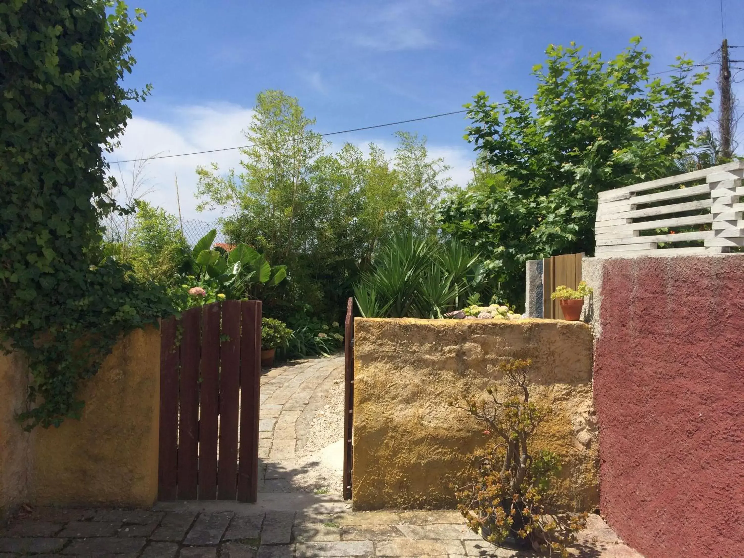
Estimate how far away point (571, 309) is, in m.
3.936
